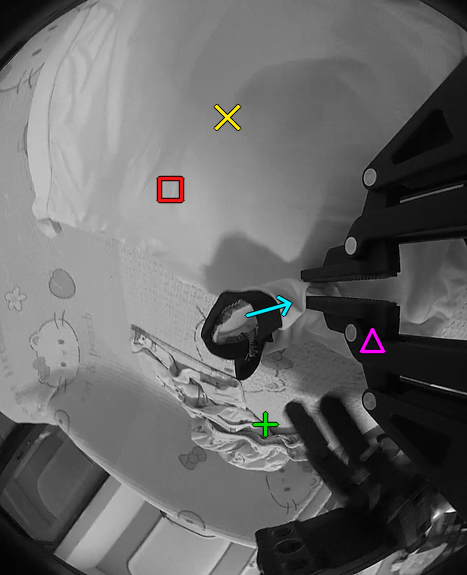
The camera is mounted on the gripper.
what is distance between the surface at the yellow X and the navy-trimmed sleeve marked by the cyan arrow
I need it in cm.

11.2 cm.

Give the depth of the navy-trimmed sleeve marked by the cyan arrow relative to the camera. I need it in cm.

11.4 cm.

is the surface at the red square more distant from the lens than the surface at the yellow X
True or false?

True.

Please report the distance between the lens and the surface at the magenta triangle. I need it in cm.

6.3 cm.

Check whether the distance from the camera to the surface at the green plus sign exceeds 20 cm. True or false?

True.

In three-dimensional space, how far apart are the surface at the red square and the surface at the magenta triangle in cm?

14.3 cm.

